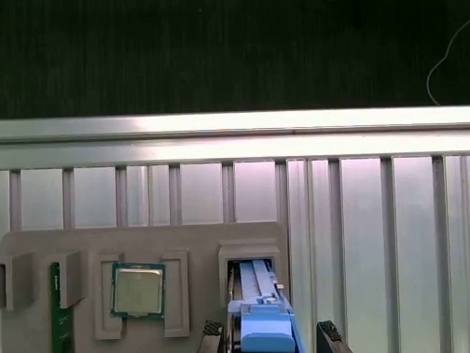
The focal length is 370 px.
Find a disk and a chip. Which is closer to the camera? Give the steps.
Disk: at (267, 346), depth: about 11.5 cm
Chip: at (138, 289), depth: about 25.1 cm
Comparison: 11.5 < 25.1
Closer to the camera: disk
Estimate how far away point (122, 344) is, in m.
0.261
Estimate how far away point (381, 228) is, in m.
0.275
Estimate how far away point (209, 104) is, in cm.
105.4
